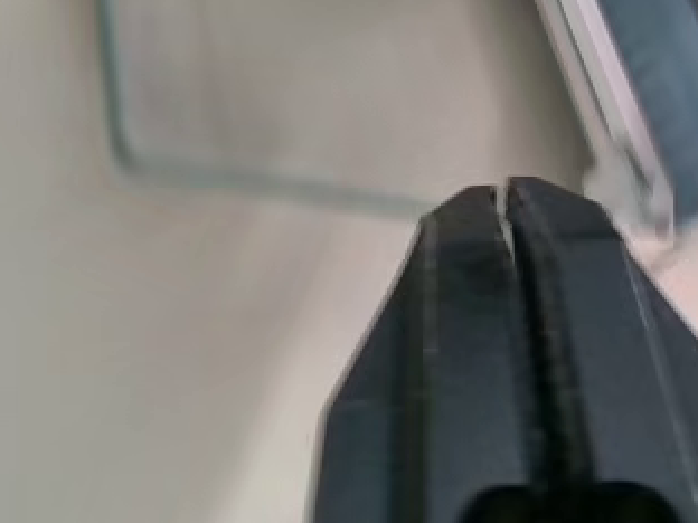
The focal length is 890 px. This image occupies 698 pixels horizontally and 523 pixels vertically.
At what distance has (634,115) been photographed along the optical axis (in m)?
0.23

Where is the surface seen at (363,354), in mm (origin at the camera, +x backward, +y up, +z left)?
(-70, -7, -1)

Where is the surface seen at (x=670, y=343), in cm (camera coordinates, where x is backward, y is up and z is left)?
(-6.8, -0.6, -2.5)

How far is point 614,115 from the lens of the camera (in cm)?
22.7

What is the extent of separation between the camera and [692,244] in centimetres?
22.0

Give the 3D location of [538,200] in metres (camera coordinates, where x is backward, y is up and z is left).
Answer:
(-0.082, 0.006, -0.018)

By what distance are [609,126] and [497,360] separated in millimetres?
178

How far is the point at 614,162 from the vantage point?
0.747 feet

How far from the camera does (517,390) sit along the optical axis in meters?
0.06

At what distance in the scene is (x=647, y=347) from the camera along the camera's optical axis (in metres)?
0.07

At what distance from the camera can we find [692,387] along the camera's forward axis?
0.211ft

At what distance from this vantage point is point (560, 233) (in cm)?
7.6

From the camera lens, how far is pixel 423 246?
7.7cm
